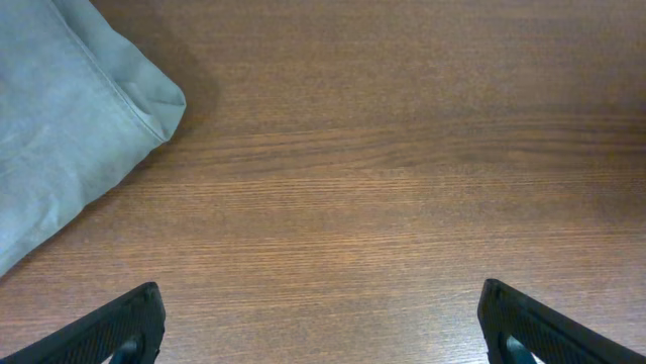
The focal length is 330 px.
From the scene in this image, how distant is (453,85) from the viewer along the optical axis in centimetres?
28.8

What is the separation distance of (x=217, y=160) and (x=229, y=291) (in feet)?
0.329

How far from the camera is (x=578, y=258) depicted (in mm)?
261

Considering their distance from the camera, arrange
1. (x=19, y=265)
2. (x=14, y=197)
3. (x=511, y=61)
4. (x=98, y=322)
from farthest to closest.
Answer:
1. (x=511, y=61)
2. (x=19, y=265)
3. (x=14, y=197)
4. (x=98, y=322)

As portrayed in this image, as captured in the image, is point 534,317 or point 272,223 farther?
point 272,223

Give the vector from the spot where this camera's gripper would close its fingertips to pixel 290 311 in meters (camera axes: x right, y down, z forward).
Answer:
(-0.024, 0.060, 0.142)

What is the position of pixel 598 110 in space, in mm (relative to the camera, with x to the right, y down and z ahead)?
(247, -65, 293)

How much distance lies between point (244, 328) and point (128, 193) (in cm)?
13.4

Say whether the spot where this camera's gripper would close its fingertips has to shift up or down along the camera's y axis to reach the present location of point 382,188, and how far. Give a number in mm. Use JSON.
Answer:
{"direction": "up", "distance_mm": 29}

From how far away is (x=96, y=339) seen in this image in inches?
2.69

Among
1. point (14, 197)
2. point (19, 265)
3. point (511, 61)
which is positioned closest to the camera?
point (14, 197)

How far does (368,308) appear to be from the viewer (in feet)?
0.792

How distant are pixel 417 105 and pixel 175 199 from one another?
0.212 meters

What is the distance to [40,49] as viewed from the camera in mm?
201

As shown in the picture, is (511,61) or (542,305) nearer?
(542,305)

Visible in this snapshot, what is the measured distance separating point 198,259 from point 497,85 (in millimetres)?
290

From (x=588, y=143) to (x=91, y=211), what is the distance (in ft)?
1.355

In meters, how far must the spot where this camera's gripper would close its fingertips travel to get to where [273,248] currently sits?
0.157

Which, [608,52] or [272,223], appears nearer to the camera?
[272,223]

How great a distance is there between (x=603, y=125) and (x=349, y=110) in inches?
8.99

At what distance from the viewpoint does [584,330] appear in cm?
6.4

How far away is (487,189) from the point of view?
0.881 feet

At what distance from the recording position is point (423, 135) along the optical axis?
0.275 m

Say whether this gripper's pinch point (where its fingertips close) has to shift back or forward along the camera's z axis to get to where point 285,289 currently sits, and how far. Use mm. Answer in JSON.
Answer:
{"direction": "forward", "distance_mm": 145}

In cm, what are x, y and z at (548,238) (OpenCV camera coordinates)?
(18.1, 4.5, 26.3)

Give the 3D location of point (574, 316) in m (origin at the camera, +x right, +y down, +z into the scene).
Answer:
(0.193, 0.103, 0.250)

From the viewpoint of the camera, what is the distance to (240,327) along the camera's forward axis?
0.233 metres
